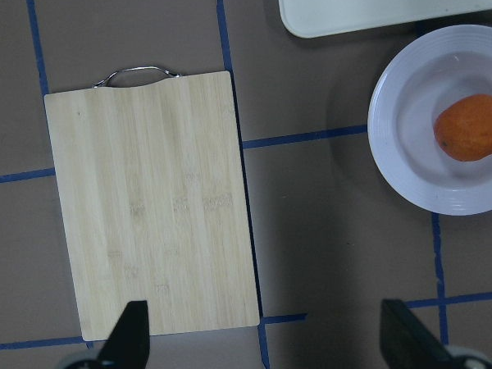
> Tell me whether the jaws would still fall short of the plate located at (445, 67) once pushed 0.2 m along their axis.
yes
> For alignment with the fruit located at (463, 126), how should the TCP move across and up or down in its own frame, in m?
0.24 m to the right, then 0.08 m up
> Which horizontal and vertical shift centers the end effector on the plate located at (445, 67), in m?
0.24 m to the right, then 0.15 m up
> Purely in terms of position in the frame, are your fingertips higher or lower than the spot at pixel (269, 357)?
higher
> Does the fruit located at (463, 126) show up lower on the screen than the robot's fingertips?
no
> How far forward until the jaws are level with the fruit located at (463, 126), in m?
0.27 m
